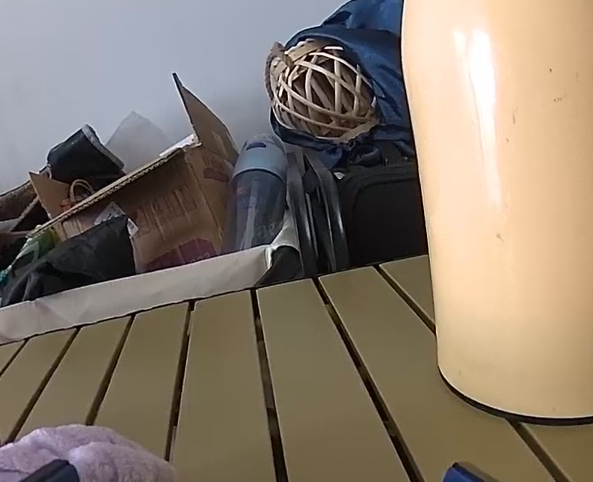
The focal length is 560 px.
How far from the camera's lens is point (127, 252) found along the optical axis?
0.602 m

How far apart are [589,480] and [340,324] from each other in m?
0.244

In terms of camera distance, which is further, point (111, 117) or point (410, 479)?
point (111, 117)

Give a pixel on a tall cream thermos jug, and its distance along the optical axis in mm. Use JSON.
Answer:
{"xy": [539, 170], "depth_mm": 218}

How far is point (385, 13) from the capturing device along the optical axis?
903 mm

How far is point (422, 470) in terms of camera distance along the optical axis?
9.13 inches

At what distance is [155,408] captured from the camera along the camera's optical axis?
33.9 cm

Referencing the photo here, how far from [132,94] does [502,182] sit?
0.922 m

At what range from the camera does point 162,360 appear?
408 mm

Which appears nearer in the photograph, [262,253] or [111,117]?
[262,253]

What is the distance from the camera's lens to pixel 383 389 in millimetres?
309

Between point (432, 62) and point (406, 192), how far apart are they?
0.478 m

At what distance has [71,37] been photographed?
97.7cm

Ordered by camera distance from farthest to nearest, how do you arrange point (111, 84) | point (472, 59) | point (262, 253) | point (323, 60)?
point (111, 84)
point (323, 60)
point (262, 253)
point (472, 59)

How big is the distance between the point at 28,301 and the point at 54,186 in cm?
31.8

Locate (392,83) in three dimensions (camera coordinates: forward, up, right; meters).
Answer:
(0.871, 0.258, 0.155)

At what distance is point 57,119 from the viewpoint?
1011 millimetres

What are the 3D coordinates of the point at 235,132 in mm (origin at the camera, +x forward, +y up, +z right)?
(1057, 210, -115)
